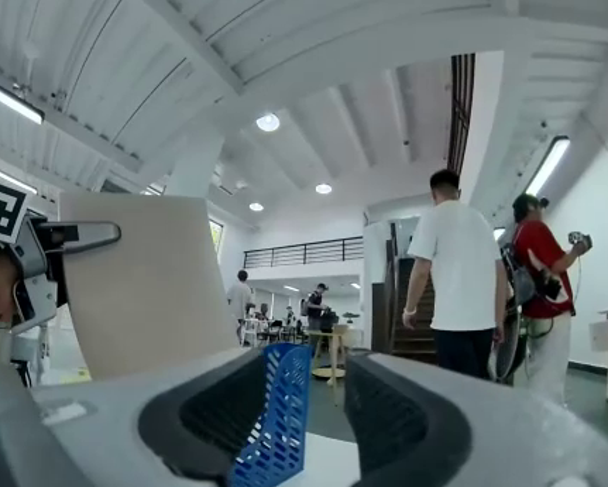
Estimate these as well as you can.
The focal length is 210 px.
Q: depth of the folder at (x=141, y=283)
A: 25.1 cm
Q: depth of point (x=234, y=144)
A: 623.0 cm
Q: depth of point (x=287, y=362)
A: 42.7 cm
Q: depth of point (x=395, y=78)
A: 420.5 cm
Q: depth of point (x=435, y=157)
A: 657.4 cm
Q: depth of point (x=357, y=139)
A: 624.2 cm
